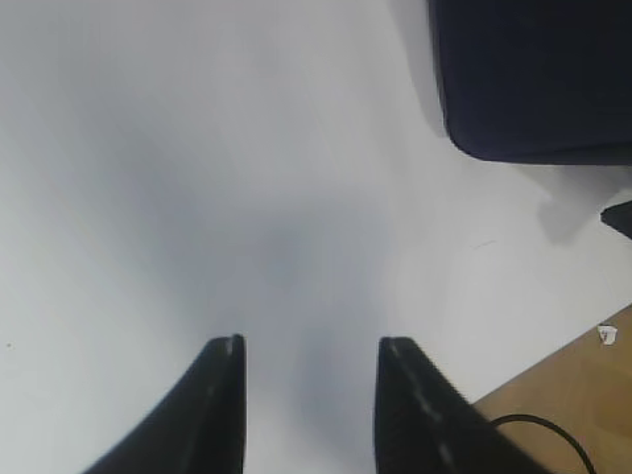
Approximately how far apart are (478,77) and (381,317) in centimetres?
12.5

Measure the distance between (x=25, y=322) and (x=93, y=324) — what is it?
0.082 ft

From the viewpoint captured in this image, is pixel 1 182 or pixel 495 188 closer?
pixel 1 182

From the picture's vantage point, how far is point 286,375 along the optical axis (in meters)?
0.31

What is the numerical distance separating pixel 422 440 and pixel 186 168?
0.21 m

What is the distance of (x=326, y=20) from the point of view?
29.4cm

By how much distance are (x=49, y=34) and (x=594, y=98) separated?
0.21m

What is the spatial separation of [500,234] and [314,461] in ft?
0.51

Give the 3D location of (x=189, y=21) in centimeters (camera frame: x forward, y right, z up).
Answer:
(26.6, -5.3, 8.9)

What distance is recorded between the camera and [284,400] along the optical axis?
30.8cm

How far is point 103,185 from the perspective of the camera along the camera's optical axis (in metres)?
0.26

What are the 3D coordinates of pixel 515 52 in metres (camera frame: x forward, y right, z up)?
(0.269, 0.082, 0.076)

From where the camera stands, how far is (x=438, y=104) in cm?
32.9

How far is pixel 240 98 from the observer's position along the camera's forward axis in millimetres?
280

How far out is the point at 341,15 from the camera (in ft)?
0.97

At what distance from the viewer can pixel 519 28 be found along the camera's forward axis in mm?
263

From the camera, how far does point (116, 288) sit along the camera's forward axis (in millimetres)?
265

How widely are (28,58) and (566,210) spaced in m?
0.29

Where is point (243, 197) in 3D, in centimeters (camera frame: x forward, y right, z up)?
(28.6, -3.2, 1.8)
